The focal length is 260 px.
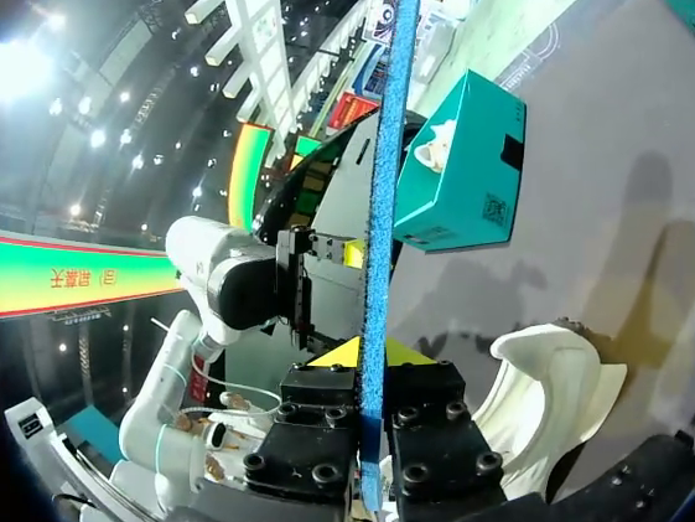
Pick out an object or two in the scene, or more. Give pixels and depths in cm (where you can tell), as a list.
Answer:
- sneaker (553,392): 11.4 cm
- teal box (460,163): 33.8 cm
- insole (385,144)

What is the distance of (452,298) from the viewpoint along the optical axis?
47.6cm

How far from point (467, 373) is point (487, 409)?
18.1 cm

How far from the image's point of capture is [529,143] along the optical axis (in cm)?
33.6

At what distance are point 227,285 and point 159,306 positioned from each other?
795.0 centimetres

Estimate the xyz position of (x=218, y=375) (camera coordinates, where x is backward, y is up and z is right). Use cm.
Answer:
(-256.1, -131.6, -149.8)

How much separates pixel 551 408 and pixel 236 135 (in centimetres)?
801.6

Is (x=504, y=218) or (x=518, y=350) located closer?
(x=518, y=350)

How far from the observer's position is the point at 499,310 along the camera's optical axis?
12.75 inches

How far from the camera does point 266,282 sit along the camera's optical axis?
25.3cm

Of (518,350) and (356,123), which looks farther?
(356,123)

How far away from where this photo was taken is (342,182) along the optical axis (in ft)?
8.600

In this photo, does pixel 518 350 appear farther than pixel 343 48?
No

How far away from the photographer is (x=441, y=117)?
1.695 ft

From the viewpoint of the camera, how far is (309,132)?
685.6cm

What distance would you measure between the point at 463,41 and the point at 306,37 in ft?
17.634

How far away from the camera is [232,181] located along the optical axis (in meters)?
6.498

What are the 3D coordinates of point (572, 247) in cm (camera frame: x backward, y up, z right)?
(-21.5, 1.1, 25.2)
